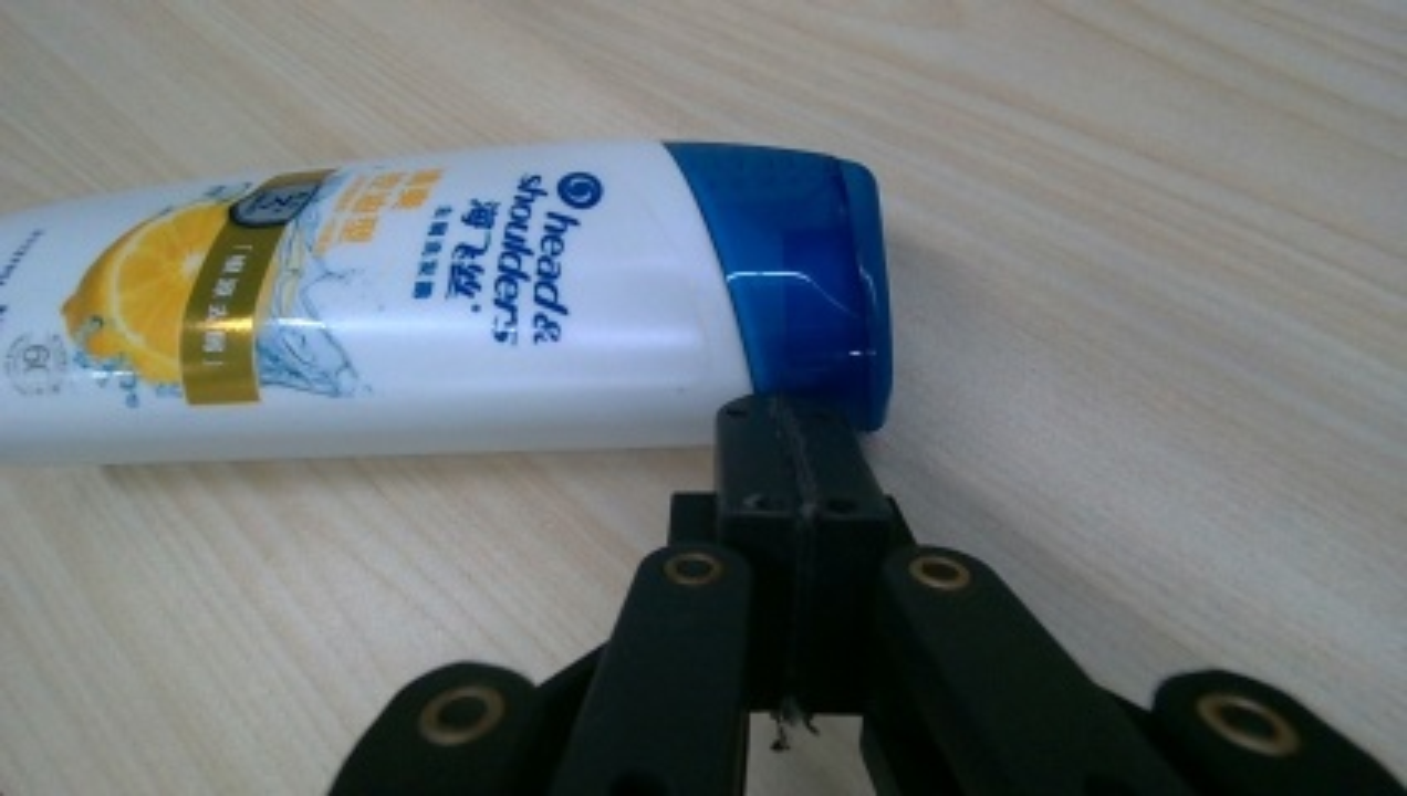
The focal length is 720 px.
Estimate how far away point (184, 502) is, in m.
0.148
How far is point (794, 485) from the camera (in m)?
0.078
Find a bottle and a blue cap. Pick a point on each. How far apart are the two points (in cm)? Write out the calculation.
Bottle: pixel (519, 296), depth ≈ 10.9 cm
Blue cap: pixel (788, 203), depth ≈ 11.0 cm
Offset across the image ≈ 4.3 cm
Depth offset = 11.0 - 10.9 = 0.1 cm
Total distance = √(offset across the image² + depth offset²) = √(4.3² + 0.1²) = 4.3 cm
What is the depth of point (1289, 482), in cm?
11.6
